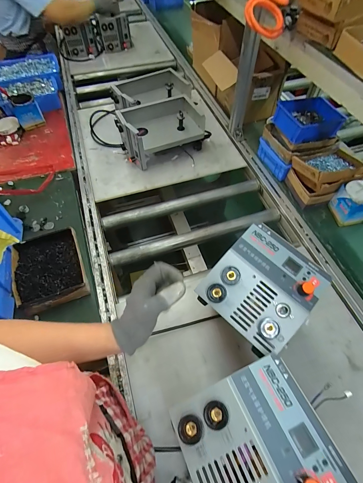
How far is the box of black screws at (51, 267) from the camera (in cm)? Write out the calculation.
Edges: (37, 237), (55, 306)
Real size ≈ 19.9 cm
Size in pixels = sqrt((55 - 37)^2 + (306 - 237)^2) = 71 px
Focal length ≈ 250 px
Distance = focal length * real size / size in pixels = 250 * 19.9 / 71 = 70.1 cm
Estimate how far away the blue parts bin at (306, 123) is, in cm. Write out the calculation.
Edges: (274, 123), (345, 117)
Real size ≈ 23.8 cm
Size in pixels = sqrt((345 - 274)^2 + (123 - 117)^2) = 71 px
Distance = focal length * real size / size in pixels = 250 * 23.8 / 71 = 83.8 cm
